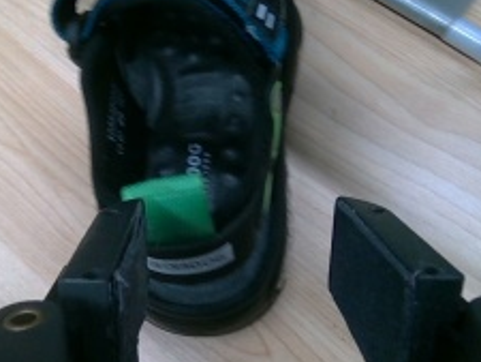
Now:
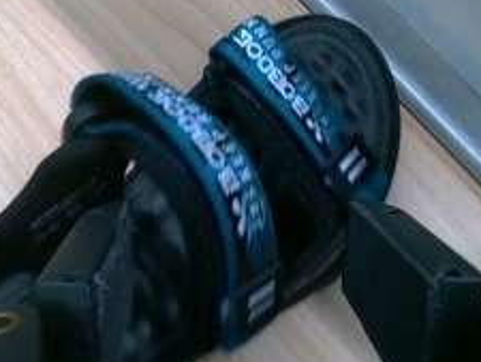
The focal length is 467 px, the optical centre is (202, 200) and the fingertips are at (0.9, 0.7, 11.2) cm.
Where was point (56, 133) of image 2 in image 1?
[45, 66]
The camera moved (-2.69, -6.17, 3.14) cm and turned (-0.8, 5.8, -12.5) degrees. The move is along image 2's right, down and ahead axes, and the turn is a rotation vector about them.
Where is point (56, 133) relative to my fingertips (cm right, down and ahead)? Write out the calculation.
In image 1: (45, 66)
Lens distortion: small
Corrected for the turn = (45, 66) rotated by (0.8, -5.8, 12.5) degrees = (25, 16)
Shift in y = 16 − 133 = -117 px
Pixels from centre = 16 − 200 = -184 px
Depth = (focal length × move down − pixels from centre × move ahead) / shift = (467 × (-6.17) − (-184) × 3.14) / (-117) = (-2881.39 − (-577.76)) / (-117) = -2303.63 / (-117) = 19.7 cm
Right of the camera = (x − centre x) × depth / focal length = (56 − 202) × 19.7 / 467 = -6.2 cm
Down from the camera = (y − centre y) × depth / focal length = (133 − 200) × 19.7 / 467 = -2.8 cm
From the fingertips = (right, down, depth) − fingertips = (-6.2, -2.8, 19.7) − (0.9, 0.7, 11.2) = (-7.1, -3.5, 8.5) cm
Between the fingers? no
